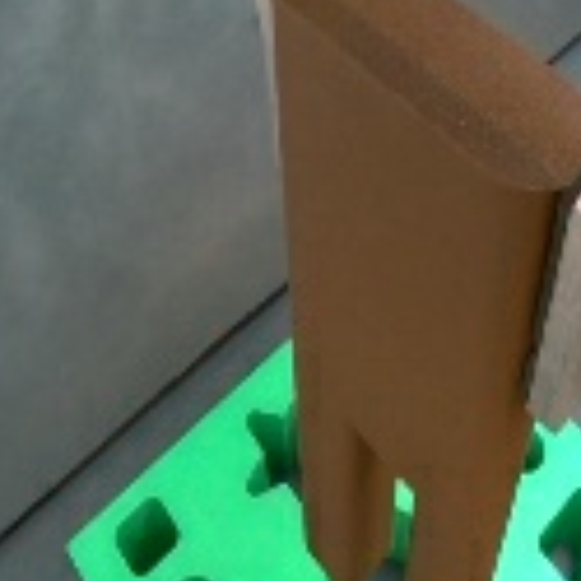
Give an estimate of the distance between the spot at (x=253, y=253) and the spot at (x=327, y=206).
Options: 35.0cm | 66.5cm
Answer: 35.0cm
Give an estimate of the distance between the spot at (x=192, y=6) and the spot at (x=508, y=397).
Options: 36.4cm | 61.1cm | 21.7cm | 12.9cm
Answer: 36.4cm
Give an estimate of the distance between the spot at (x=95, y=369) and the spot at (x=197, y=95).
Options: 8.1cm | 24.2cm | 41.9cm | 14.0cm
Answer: 14.0cm
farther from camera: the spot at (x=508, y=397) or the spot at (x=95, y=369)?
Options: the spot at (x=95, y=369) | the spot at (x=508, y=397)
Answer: the spot at (x=95, y=369)
